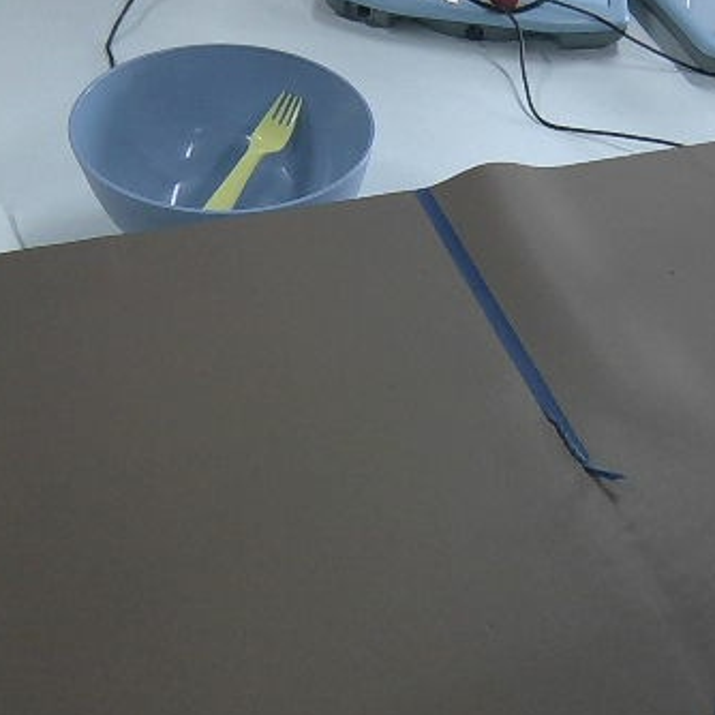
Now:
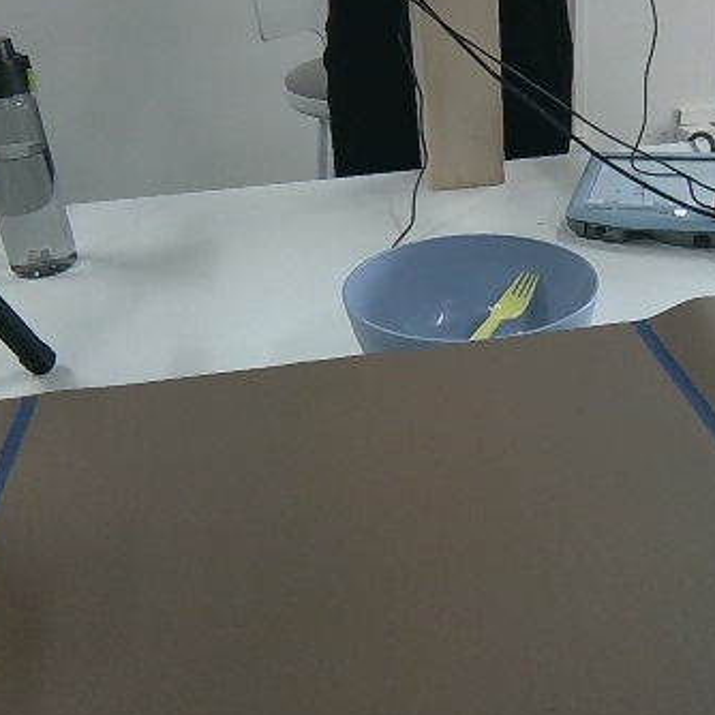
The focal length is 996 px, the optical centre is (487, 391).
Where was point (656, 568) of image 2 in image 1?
[457, 534]
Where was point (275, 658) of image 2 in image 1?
[53, 688]
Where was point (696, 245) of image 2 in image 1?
[468, 36]
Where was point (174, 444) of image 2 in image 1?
out of view
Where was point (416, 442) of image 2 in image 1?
[184, 371]
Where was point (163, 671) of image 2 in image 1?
out of view
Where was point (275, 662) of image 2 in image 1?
[54, 694]
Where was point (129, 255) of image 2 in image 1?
out of view
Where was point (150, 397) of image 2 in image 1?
out of view
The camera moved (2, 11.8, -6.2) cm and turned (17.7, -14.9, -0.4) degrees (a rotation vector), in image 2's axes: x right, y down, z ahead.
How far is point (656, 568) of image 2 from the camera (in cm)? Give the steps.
Same point in image 1: (457, 534)
Lens distortion: small
Corrected for the turn = (457, 534) rotated by (-17.7, 14.9, 0.4) degrees = (731, 886)
Disparity in y = 886 − 568 = 318 px
Pixels from centre = 886 − 391 = 495 px
Depth = (focal length × move down − pixels from centre × move ahead) / disparity = (996 × 11.8 − 495 × (-6.2)) / 318 = (11752.8 − (-3069)) / 318 = 14821.8 / 318 = 46.6 cm
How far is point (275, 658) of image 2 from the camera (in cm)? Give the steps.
Same point in image 1: (53, 688)
Lens distortion: small
Corrected for the turn = (53, 688) rotated by (-17.7, 14.9, 0.4) degrees = (293, 1026)
Disparity in y = 1026 − 658 = 368 px
Pixels from centre = 1026 − 391 = 635 px
Depth = (focal length × move down − pixels from centre × move ahead) / disparity = (996 × 11.8 − 635 × (-6.2)) / 368 = (11752.8 − (-3937)) / 368 = 15689.8 / 368 = 42.6 cm
